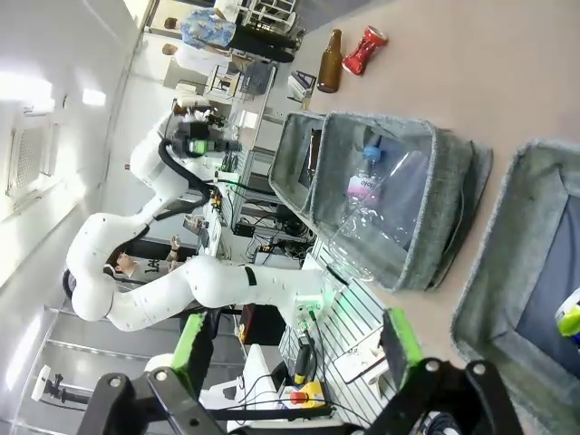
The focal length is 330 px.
> Work out how much farther the spot at x=155, y=54 lies from the camera than the spot at x=36, y=83 does.
A) 1.6 m
B) 0.6 m
C) 1.0 m
D) 2.6 m
D)
> How far is the spot at x=228, y=184 from me, looking through this camera?
A) 7.3 m
B) 4.1 m
C) 2.3 m
D) 13.0 m
C)
> In this picture, how far from the camera is the spot at x=69, y=361?
A) 2.0 m
B) 2.8 m
B)
> What distance separates the spot at x=196, y=130 from the camera?
A) 0.7 m
B) 0.4 m
A)
> How long would a straight line from the spot at x=69, y=361 to the spot at x=24, y=220 be?
A) 1.6 m
B) 2.7 m
C) 4.7 m
A)
